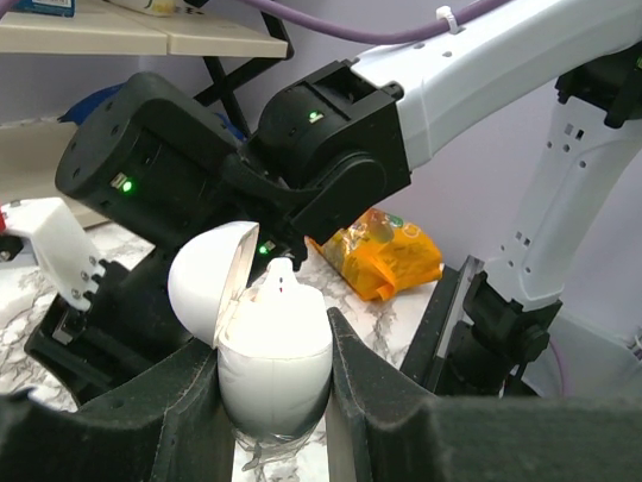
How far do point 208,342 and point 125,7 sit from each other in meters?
0.653

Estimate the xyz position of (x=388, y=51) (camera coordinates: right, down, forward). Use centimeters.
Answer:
(3.9, -10.9, 27.5)

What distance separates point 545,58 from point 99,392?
0.325 metres

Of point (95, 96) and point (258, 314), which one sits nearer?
point (258, 314)

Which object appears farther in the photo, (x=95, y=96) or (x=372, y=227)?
(x=95, y=96)

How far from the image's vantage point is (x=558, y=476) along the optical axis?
0.030m

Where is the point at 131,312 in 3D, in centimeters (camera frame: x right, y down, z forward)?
(-10.9, 4.1, 26.0)

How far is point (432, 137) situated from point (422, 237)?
0.405 meters

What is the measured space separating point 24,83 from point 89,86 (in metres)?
0.116

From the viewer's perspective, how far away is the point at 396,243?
2.081 feet

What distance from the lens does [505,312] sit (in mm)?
462

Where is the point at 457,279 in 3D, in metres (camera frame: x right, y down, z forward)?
(0.224, 0.063, 0.775)

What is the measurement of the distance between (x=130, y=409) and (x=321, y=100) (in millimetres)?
219

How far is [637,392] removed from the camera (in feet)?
2.131

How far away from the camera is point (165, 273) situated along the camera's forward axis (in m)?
0.255

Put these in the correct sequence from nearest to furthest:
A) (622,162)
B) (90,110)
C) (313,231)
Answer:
(313,231), (622,162), (90,110)

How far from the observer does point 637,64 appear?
0.316 metres

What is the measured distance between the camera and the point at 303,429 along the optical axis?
9.3cm

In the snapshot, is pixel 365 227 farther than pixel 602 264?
No

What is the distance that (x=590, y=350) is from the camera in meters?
0.701

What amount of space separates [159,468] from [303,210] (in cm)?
18.5

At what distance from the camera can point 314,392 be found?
3.60 inches

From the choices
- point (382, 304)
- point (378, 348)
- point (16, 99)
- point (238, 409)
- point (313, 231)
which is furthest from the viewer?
point (16, 99)
